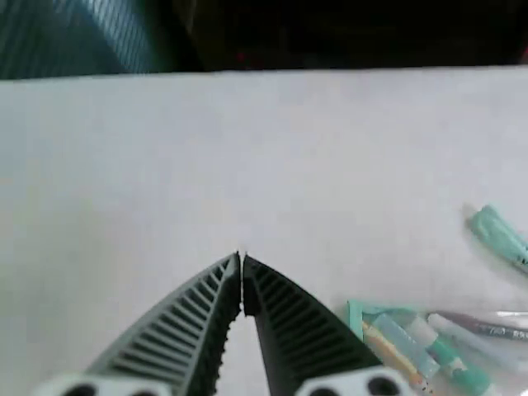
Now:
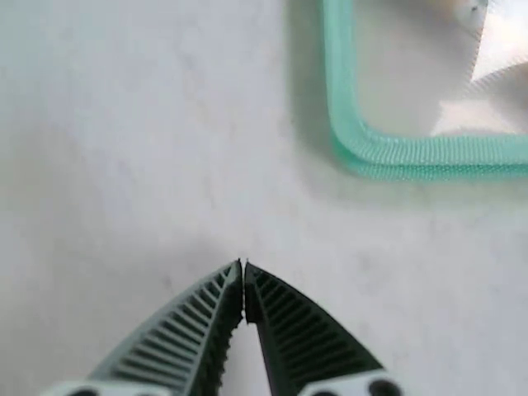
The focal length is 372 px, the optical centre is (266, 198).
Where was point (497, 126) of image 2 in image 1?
out of view
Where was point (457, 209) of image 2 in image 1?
out of view
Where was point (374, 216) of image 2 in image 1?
out of view
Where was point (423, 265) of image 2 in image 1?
out of view
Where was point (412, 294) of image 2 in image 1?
out of view
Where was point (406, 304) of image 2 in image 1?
out of view
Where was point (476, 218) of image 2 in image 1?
out of view
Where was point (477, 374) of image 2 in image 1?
out of view
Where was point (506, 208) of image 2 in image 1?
out of view
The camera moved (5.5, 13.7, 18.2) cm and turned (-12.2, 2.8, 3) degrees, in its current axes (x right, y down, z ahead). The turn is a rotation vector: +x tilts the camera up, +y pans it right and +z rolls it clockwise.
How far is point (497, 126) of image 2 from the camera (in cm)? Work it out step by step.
Match in image 1: out of view, so can't triangulate
Depth by eye ≈ 19.1 cm
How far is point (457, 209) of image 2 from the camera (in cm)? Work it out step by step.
Match in image 1: out of view, so can't triangulate
Depth by eye ≈ 18.6 cm
